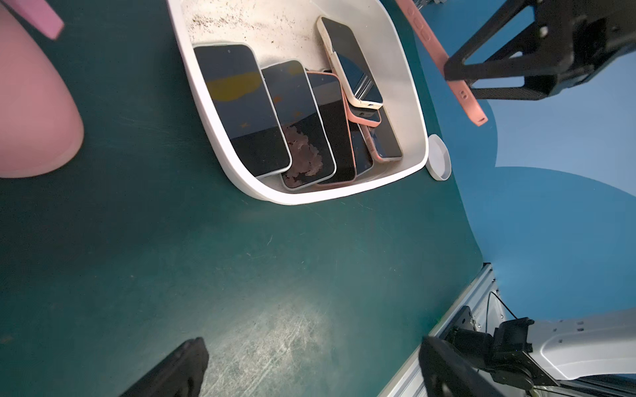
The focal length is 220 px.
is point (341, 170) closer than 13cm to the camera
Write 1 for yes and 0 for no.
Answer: 0
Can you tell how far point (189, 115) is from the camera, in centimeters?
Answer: 23.8cm.
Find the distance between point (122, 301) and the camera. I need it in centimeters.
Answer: 18.3cm.
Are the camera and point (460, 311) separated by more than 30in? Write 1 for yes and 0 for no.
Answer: 0
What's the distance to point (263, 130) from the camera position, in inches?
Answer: 10.1in.
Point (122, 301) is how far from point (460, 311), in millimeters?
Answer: 575mm.
